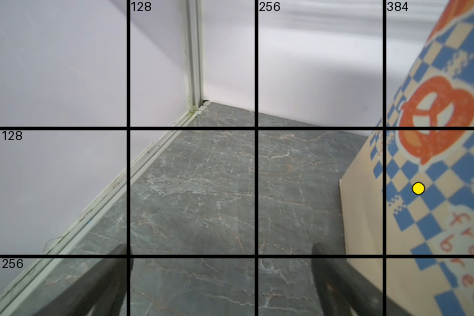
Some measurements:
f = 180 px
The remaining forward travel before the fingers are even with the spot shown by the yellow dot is 1.3 inches.
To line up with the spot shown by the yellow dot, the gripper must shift right.
